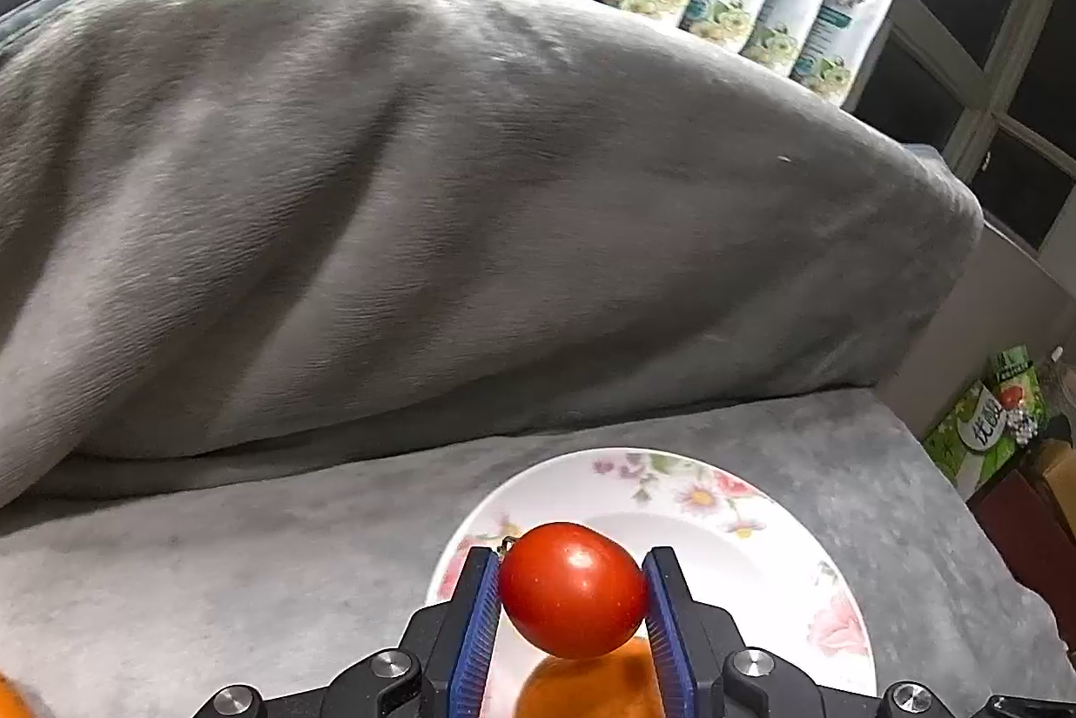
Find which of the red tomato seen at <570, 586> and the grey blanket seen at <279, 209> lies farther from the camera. grey blanket
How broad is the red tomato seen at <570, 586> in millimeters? 33
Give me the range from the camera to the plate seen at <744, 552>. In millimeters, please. 226
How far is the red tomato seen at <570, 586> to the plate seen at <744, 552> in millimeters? 143
